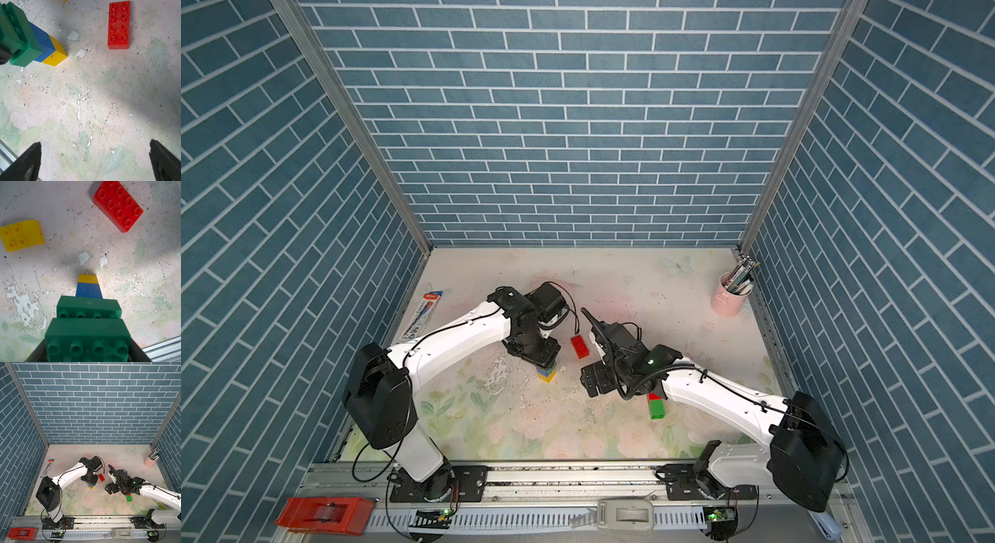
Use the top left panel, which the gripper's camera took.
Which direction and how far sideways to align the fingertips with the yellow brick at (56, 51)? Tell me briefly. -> Maybe 58 millimetres left.
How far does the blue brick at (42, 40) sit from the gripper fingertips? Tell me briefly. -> I estimate 135 millimetres.
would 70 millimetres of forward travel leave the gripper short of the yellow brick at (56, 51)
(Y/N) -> Y
